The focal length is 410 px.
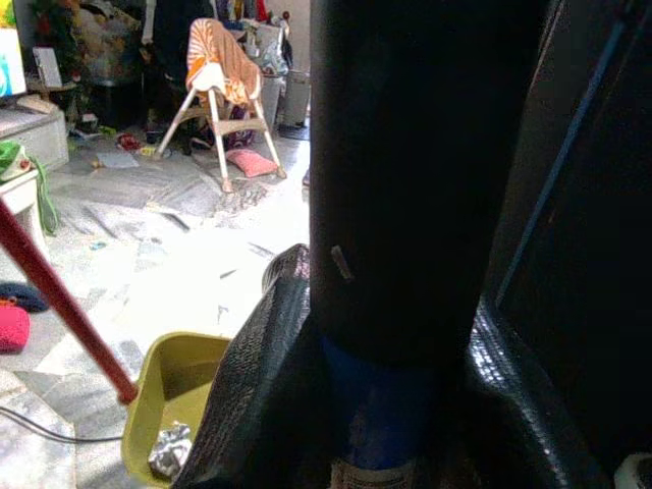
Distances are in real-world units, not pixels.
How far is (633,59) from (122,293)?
1.371 metres

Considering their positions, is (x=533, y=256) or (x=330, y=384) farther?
(x=533, y=256)

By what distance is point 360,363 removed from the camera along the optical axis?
61 millimetres

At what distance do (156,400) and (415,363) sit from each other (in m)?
0.699

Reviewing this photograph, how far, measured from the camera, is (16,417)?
90.5cm

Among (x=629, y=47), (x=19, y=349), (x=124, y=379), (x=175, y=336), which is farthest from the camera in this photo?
(x=19, y=349)

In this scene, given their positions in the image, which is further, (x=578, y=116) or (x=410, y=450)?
(x=578, y=116)

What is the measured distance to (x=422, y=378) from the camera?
2.41 inches

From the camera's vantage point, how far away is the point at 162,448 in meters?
0.609

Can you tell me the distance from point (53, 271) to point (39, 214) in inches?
36.95

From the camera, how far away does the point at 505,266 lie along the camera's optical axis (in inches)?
23.37

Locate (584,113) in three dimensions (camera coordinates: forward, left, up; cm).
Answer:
(49.0, -30.5, 14.9)

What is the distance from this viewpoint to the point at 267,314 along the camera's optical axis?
66mm

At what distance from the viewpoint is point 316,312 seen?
6.3 centimetres

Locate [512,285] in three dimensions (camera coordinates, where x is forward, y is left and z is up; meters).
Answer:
(0.605, -0.272, -0.068)

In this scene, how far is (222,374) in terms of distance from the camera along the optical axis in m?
0.061

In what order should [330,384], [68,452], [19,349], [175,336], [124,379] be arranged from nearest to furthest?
[330,384], [124,379], [175,336], [68,452], [19,349]

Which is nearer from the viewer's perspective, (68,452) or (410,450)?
(410,450)

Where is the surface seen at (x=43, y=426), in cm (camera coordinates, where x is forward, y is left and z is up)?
(89.7, 60.9, -40.2)

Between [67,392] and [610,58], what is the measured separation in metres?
1.197

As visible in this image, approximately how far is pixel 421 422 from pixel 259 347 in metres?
0.029

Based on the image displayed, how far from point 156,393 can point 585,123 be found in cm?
71.2

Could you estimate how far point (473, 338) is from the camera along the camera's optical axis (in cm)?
6.4
